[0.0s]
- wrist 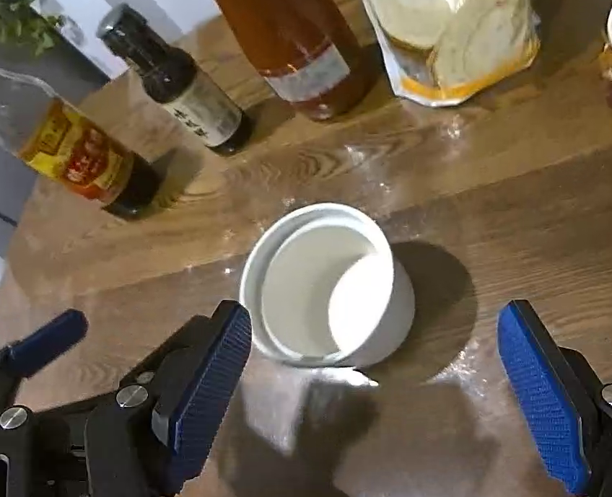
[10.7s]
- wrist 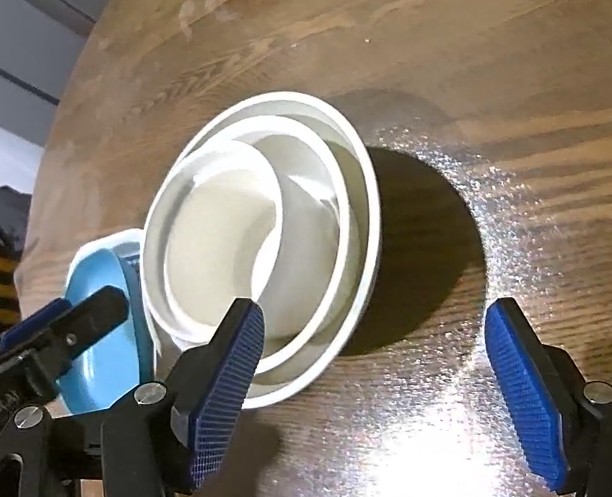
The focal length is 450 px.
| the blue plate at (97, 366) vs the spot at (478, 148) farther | The blue plate at (97, 366). |
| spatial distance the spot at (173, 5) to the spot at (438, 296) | 43 cm. |
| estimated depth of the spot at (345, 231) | 16 cm. |
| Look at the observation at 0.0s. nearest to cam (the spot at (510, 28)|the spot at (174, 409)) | The spot at (174, 409). |
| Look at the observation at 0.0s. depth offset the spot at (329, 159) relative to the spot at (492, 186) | 7 cm. |
